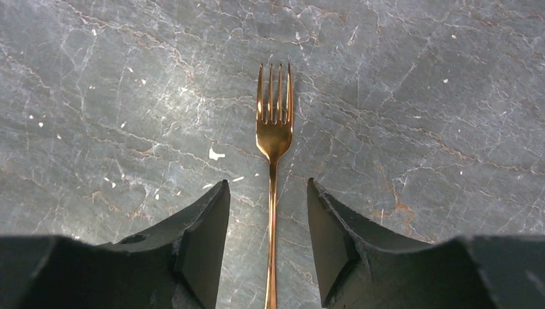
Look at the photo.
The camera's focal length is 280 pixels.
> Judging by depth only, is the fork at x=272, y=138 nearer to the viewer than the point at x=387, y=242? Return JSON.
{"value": false}
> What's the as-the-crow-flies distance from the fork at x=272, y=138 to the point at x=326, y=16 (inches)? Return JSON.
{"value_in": 3.2}
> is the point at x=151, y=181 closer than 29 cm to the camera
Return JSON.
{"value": true}
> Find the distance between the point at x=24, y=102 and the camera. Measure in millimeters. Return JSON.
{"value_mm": 181}
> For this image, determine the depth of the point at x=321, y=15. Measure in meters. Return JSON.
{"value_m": 0.166}
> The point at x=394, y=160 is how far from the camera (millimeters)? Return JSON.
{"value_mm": 186}
